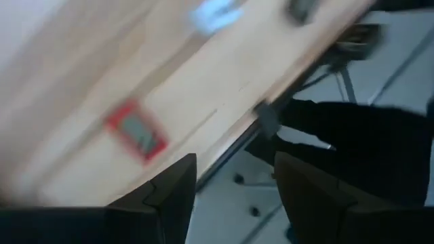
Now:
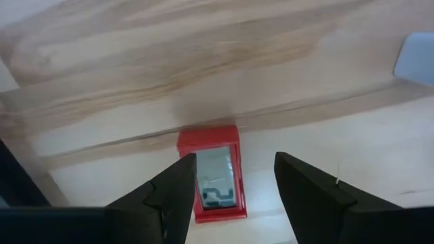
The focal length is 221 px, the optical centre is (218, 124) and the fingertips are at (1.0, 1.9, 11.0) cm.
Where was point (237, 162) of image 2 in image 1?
[145, 120]
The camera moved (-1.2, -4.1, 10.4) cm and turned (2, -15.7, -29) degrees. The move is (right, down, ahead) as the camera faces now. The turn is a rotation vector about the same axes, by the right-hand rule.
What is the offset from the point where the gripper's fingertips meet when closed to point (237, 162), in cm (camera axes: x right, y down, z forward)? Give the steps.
Match in image 1: (145, 120)
Lens distortion: small
Corrected for the turn = (145, 120) rotated by (-2, 15.7, 29) degrees = (214, 109)
Parallax in y = 109 − 162 = -53 px
Pixels from centre = 109 − 124 = -15 px
Depth = (focal length × move down − pixels from centre × move ahead) / parallax = (221 × (-4.1) − (-15) × 10.4) / (-53) = (-906.1 − (-156)) / (-53) = -750.1 / (-53) = 14.2 cm
Right of the camera = (x − centre x) × depth / focal length = (237 − 218) × 14.2 / 221 = 1.2 cm
Down from the camera = (y − centre y) × depth / focal length = (162 − 124) × 14.2 / 221 = 2.4 cm
Offset = (right, down, depth) − fingertips = (1.2, 2.4, 14.2) − (1.0, 1.9, 11.0) = (0.2, 0.5, 3.2) cm
If I closed now, would that point be between the fingertips? no
